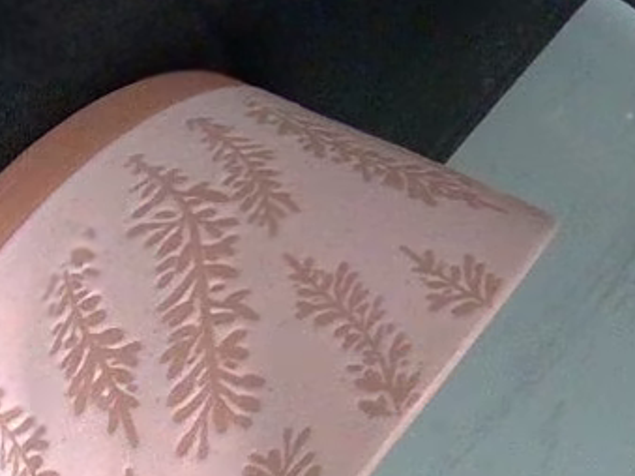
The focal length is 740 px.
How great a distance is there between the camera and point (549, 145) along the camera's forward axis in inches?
31.24

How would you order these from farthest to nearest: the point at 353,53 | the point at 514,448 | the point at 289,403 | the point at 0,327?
the point at 514,448
the point at 353,53
the point at 0,327
the point at 289,403

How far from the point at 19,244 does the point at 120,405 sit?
0.03 m

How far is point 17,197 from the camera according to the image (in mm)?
130

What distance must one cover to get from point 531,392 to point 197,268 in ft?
2.17

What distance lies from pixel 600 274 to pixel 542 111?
0.637 feet

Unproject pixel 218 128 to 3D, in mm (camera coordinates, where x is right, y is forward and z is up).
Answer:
(-17, 136, 19)

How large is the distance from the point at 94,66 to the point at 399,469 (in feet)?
2.08

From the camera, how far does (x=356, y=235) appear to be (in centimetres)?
11.7

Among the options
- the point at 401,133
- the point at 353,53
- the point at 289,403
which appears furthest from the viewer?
the point at 401,133

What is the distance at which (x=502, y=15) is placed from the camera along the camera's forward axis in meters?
0.35

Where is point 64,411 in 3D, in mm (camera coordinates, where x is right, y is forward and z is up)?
(-37, 114, -26)

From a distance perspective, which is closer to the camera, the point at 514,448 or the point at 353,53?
the point at 353,53

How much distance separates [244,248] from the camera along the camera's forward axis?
116 mm

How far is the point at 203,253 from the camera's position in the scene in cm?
11.7

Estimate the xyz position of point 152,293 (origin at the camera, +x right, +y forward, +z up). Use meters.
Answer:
(-0.024, 0.115, -0.009)

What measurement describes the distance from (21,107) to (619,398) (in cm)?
70.3

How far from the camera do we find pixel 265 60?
0.612 feet

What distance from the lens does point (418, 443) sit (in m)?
0.71

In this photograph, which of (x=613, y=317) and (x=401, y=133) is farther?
(x=613, y=317)

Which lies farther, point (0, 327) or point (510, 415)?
point (510, 415)

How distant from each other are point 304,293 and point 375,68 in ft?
0.53

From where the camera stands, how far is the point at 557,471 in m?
0.69
